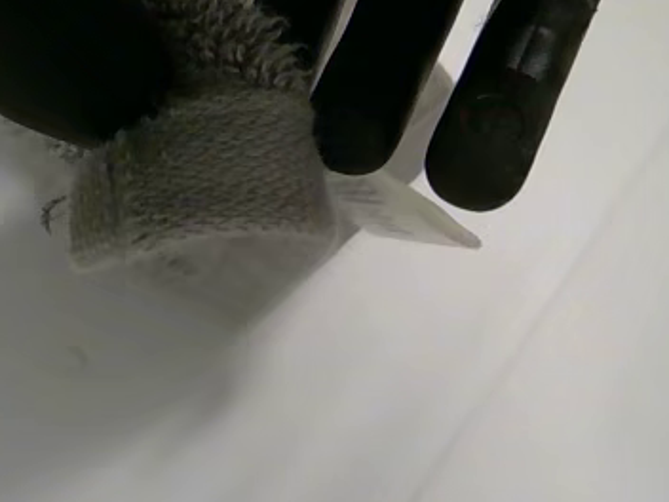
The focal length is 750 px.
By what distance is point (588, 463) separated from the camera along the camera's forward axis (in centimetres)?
38.3

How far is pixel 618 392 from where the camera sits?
0.413m

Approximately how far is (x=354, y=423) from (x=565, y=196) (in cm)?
21.0

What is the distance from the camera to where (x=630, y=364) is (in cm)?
42.8

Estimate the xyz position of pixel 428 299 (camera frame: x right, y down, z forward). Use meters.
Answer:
(0.041, 0.021, 0.348)

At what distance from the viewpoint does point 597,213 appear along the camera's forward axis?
45.9cm

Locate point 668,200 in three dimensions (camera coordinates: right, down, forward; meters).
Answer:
(0.218, -0.034, 0.520)

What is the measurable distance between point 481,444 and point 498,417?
1.7cm

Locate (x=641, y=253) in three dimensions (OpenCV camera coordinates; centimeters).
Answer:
(18.2, 0.1, 47.4)

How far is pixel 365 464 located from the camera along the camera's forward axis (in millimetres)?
306

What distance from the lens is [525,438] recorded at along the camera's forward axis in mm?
362

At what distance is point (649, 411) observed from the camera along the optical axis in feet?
1.393

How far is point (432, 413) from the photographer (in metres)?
0.332

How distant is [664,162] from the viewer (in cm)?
53.7
